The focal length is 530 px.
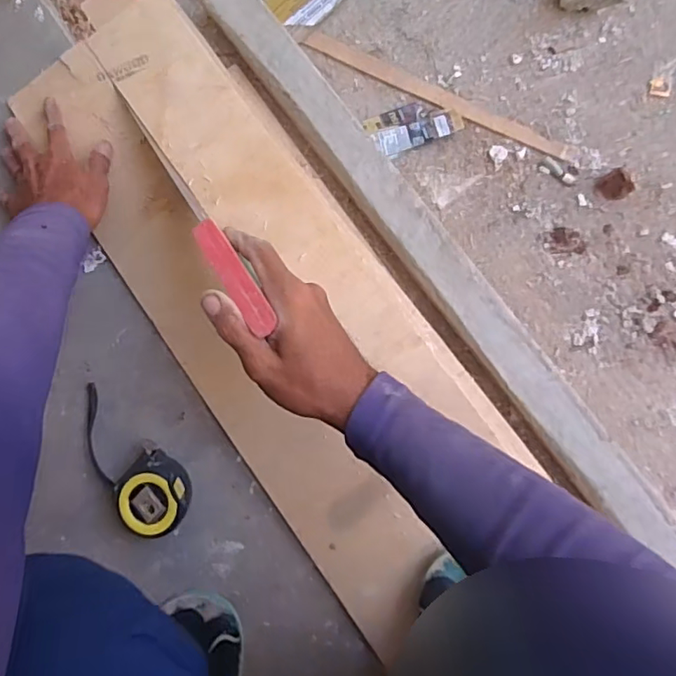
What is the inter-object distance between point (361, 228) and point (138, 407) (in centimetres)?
31.3

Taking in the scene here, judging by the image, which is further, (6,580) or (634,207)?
(634,207)

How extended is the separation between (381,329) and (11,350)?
13.76 inches

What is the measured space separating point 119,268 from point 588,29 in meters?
0.58

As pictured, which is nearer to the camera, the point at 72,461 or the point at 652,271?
the point at 72,461

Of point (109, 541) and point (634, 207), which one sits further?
point (634, 207)

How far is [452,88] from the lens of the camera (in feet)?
1.96

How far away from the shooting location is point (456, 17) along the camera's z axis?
591 mm

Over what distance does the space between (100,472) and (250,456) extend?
6.21 inches

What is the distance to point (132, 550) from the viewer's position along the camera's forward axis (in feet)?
1.81

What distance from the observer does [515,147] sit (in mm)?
604

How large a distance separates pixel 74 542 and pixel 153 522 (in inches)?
4.25

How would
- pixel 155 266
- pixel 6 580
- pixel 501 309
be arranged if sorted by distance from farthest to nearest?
pixel 501 309
pixel 155 266
pixel 6 580

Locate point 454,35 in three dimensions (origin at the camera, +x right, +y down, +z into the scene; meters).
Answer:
(0.133, -0.350, 0.593)

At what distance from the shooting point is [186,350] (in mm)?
526

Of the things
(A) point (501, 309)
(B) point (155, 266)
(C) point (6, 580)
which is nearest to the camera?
(C) point (6, 580)

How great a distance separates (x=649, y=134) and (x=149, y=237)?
0.55 metres

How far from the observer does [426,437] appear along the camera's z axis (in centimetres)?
37.3

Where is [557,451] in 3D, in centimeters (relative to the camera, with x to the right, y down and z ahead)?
(21.2, 10.5, 61.3)

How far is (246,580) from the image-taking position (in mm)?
568

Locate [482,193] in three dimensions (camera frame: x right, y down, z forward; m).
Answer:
(0.157, -0.167, 0.614)

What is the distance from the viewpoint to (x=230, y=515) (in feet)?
1.84

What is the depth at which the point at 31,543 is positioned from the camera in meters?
0.53
